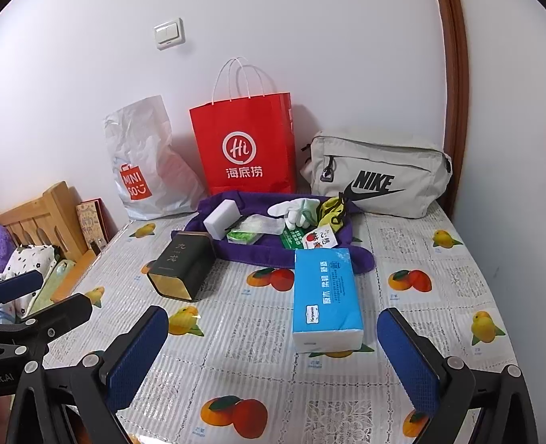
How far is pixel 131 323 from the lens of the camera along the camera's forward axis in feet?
1.164

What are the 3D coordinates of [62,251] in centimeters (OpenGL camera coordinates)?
(-105.2, -12.5, -89.4)

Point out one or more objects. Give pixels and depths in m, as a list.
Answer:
- purple cloth (268, 254): 0.437 m
- white glove (294, 208): 0.519 m
- white sponge block (220, 213): 0.511 m
- blue tissue pack (326, 293): 0.306 m

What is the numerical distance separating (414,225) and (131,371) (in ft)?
1.907

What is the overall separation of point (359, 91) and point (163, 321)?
27.12 inches

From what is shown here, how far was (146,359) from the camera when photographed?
0.080m

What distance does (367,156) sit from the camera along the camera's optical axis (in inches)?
20.70

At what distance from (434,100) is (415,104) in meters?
0.070

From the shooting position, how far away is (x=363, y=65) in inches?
21.14

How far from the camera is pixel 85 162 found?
76.1cm

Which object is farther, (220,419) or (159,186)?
(159,186)

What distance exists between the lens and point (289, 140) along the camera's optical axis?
585 mm

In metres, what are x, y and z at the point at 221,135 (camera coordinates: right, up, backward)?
(-0.123, 0.210, -0.565)

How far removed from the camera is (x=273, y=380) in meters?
0.265

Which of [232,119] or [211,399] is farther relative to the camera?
[232,119]

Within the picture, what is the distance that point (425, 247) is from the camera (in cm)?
43.6

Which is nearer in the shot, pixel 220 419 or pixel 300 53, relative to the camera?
pixel 220 419

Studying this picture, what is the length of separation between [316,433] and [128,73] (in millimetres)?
957
